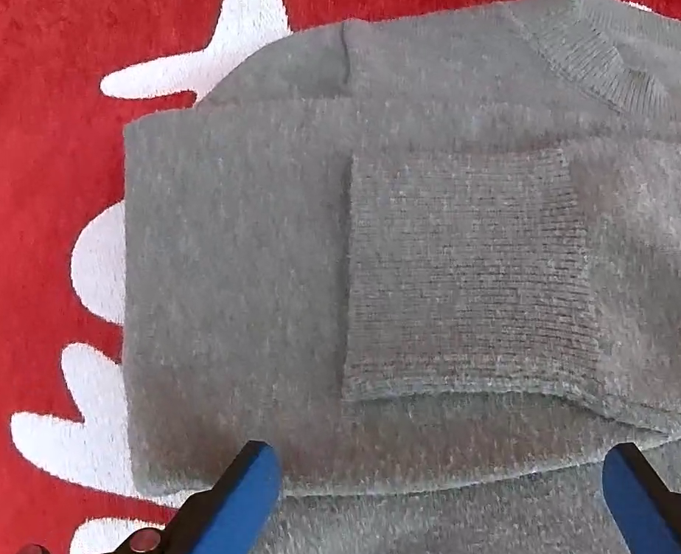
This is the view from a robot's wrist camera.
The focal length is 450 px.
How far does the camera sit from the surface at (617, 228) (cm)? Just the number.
14.3
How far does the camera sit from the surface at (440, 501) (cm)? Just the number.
13.3
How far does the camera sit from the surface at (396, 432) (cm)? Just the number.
14.0
